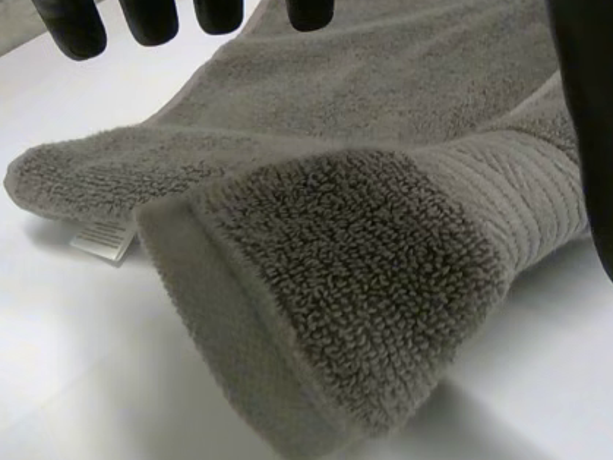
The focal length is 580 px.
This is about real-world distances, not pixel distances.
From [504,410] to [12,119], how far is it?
0.462 m

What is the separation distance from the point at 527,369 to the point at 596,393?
0.082 ft

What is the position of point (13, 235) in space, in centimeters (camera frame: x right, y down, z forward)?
(-17.7, 0.3, 35.2)

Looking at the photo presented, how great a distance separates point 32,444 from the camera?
248mm

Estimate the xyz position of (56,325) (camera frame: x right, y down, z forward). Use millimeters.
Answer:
(-123, 47, 289)

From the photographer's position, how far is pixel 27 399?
10.36 inches

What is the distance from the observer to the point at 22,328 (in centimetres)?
29.3

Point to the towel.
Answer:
(353, 270)

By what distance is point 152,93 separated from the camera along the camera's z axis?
17.58 inches

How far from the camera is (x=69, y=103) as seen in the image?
0.484m

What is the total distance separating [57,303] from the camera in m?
0.299

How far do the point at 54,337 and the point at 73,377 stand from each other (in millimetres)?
28

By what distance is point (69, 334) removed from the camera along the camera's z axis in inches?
11.15

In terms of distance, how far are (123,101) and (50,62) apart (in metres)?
0.183

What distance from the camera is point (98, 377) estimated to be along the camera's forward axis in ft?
0.865
